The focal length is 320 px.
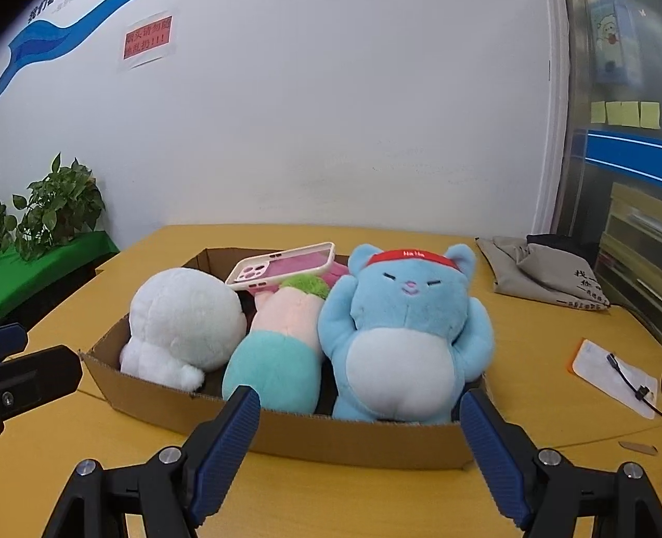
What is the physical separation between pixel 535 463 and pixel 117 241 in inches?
57.98

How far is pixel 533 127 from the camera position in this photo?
2.619ft

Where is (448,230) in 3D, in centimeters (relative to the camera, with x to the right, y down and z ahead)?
(37.4, -13.1, 97.9)

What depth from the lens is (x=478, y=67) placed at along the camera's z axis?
0.76 meters

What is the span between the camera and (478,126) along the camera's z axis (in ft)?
2.74

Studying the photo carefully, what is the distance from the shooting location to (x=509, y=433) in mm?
75

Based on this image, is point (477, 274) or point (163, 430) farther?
point (477, 274)

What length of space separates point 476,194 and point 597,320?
0.55 meters

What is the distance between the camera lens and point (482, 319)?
0.946ft

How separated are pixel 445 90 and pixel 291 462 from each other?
38.59 inches

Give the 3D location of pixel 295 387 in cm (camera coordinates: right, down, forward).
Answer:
(-3.3, 10.5, 27.2)

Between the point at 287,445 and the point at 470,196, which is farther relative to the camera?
the point at 470,196

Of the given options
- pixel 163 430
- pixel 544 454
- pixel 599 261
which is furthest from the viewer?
pixel 599 261

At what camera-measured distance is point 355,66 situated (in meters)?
0.81

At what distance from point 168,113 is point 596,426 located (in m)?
1.36

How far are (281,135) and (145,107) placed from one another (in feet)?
1.82

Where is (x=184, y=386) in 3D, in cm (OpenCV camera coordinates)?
(-16.6, 12.5, 31.1)

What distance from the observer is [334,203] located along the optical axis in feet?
3.27

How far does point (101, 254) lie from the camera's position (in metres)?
1.10

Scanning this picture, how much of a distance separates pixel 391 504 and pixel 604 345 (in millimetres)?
504

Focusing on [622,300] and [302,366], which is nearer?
[302,366]

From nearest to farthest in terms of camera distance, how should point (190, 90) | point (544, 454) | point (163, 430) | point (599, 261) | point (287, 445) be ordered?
point (544, 454)
point (287, 445)
point (163, 430)
point (599, 261)
point (190, 90)

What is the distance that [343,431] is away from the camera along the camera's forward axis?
0.794 ft
